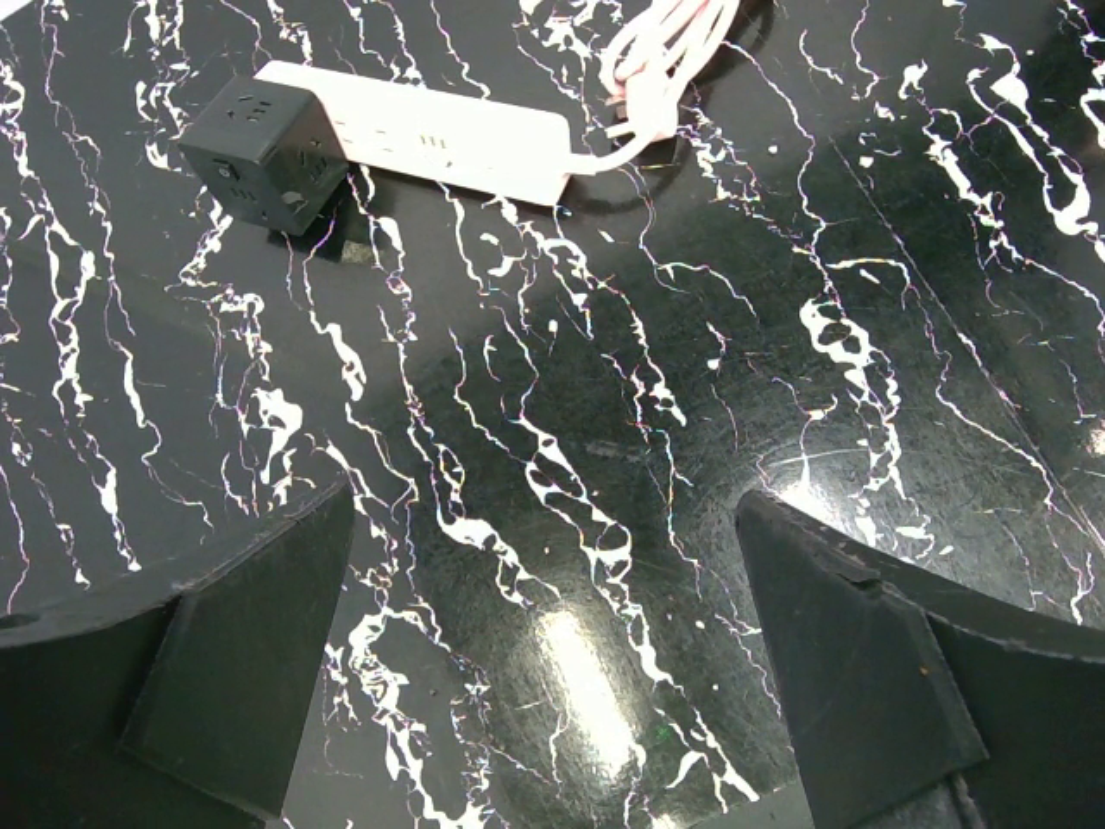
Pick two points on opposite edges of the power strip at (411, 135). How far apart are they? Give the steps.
Real size ≈ 4.9 cm
Edges: (403, 172), (422, 88)
Size in the image = √((422 − 403)² + (172 − 88)²) = 86 px
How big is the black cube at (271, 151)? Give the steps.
Real size ≈ 8.7 cm
Edges: (222, 207), (317, 99)
Size in the image = √((317 − 222)² + (207 − 99)²) = 144 px
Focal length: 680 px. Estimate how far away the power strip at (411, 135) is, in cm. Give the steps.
Depth = focal length × real size ÷ size in the image = 680 × 4.9 ÷ 86 = 38.7 cm
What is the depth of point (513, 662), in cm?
34.9
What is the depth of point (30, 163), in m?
0.487
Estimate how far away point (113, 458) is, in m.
0.424
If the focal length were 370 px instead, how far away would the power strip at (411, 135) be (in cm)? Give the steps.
Depth = focal length × real size ÷ size in the image = 370 × 4.9 ÷ 86 = 21.1 cm
